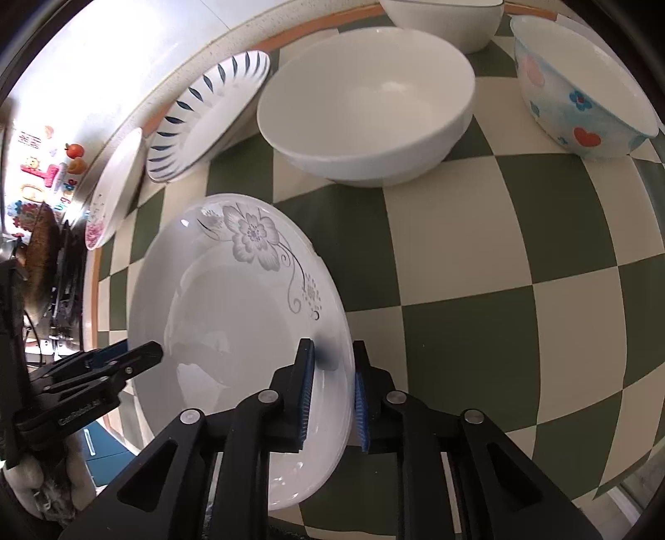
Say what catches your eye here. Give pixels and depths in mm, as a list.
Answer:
- grey-flower plate (233,324): 156 mm

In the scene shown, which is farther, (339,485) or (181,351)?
(181,351)

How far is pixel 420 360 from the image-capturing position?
12.3 centimetres

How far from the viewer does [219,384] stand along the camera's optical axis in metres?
0.159

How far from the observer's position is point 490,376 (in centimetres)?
10.9

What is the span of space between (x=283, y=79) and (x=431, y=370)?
0.607 feet

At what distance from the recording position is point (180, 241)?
6.33 inches

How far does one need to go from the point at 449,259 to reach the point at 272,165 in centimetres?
14.0

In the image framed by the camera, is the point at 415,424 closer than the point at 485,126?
Yes

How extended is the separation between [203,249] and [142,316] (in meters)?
0.088

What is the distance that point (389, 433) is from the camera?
6.7cm

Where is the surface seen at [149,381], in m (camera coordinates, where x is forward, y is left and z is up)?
(0.162, 0.151, -0.083)

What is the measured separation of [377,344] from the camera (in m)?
0.132

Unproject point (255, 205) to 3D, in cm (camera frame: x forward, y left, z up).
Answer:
(12.5, 3.9, 3.9)

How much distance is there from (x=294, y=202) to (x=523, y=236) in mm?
143

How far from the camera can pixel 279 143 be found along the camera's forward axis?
110 mm

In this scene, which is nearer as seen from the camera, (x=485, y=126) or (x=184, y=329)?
(x=485, y=126)

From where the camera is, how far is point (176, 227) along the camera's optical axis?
15.5 cm
